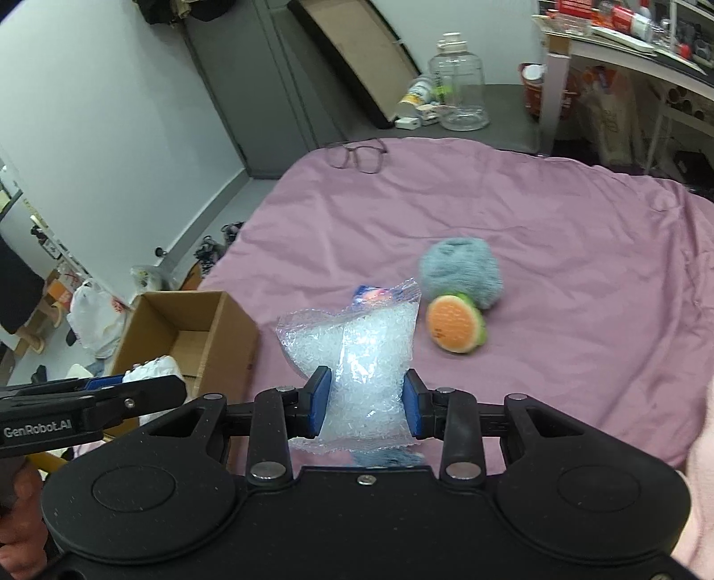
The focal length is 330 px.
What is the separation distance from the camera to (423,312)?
1.235 feet

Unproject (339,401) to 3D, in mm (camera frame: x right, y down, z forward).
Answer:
(-11, 44, 132)

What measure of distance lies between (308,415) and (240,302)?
39.8 cm

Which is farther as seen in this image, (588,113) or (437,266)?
(588,113)

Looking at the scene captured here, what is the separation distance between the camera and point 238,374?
34.9 centimetres

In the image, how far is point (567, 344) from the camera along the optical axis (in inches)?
11.57

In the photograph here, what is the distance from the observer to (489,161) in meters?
0.491

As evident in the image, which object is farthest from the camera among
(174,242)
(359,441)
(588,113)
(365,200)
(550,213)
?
(174,242)

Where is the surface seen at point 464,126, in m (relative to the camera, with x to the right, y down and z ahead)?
(0.220, -0.375, 0.655)

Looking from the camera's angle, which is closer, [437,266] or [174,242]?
[437,266]

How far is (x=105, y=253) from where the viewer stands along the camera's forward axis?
103.9 centimetres

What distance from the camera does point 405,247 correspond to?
0.439 m

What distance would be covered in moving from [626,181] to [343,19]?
0.766 metres

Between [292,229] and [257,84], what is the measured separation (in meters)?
1.060

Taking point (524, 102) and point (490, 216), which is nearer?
point (490, 216)

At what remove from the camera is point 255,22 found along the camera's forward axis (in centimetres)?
89.5

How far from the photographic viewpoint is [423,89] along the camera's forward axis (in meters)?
0.752

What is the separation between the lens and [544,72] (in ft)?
1.463

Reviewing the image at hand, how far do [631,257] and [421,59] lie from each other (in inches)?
35.02

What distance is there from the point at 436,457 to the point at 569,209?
375mm

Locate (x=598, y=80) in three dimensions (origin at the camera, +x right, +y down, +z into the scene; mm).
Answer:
(583, -537, 551)

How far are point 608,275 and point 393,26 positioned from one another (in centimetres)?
95.7

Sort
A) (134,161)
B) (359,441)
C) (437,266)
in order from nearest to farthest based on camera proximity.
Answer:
1. (359,441)
2. (437,266)
3. (134,161)
